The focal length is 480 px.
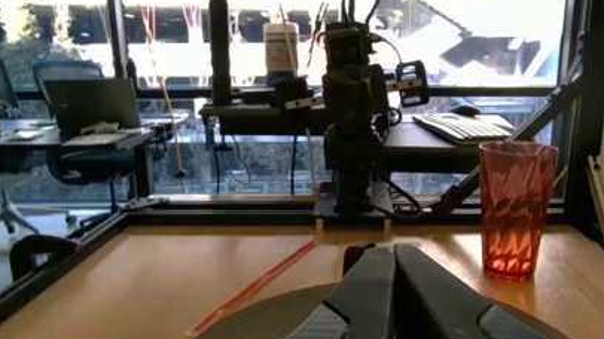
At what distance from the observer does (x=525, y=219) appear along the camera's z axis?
1.805ft

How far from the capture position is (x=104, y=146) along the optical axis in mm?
2443

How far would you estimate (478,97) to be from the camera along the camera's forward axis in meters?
3.161

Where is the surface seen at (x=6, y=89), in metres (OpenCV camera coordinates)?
(-1.902, -0.514, 3.307)

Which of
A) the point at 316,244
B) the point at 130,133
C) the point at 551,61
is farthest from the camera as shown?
the point at 551,61

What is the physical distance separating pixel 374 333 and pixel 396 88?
57.2 centimetres

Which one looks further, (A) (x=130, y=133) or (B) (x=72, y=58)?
(B) (x=72, y=58)

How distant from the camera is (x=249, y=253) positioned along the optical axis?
69.0 cm

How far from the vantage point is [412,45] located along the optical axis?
3.181 metres

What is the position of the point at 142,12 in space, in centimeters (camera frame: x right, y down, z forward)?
(-102.8, -101.9, 325.4)

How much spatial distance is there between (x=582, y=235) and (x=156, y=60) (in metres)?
3.061

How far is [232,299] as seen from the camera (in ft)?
1.813

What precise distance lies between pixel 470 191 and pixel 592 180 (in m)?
0.186

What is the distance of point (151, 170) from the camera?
271.9cm

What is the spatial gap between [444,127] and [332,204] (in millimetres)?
527

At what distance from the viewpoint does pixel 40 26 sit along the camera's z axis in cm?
333.6

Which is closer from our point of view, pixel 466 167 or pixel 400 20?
pixel 466 167

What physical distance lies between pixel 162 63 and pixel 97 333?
3013 mm

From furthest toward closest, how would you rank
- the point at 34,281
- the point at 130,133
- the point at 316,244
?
the point at 130,133 > the point at 316,244 > the point at 34,281

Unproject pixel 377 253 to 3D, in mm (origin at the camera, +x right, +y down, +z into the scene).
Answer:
(15, 17, 94)

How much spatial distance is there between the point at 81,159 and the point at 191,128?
2.274ft

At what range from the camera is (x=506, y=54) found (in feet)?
10.223

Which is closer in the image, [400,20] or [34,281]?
[34,281]
